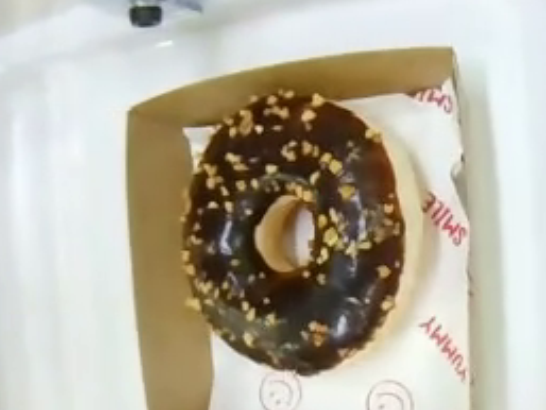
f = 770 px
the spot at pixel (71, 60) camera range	34.2 cm
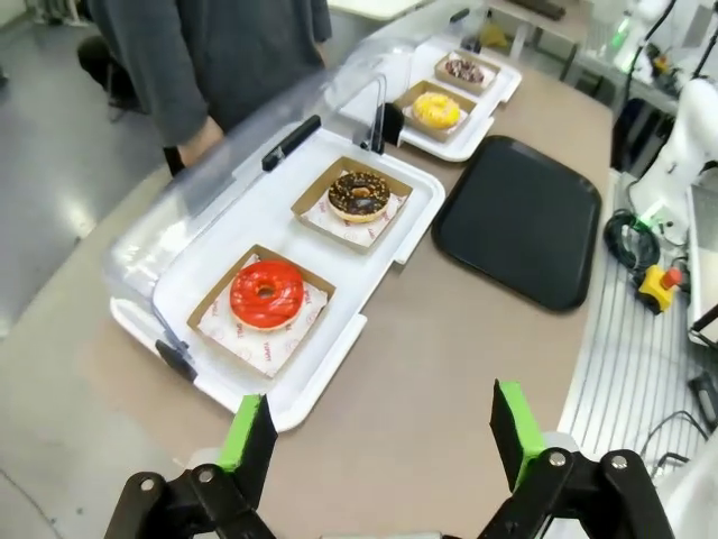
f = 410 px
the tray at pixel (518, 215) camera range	64.5 cm
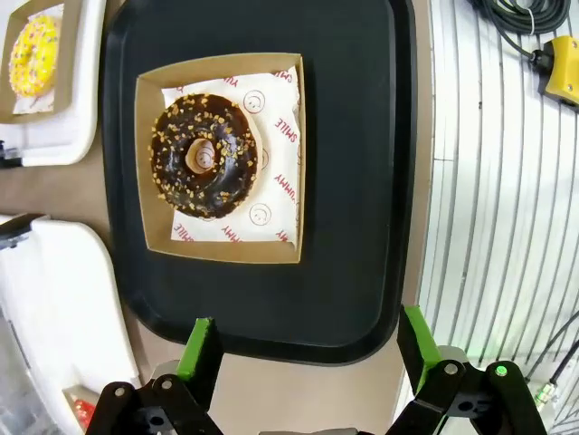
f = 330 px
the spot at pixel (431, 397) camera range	7.4 cm
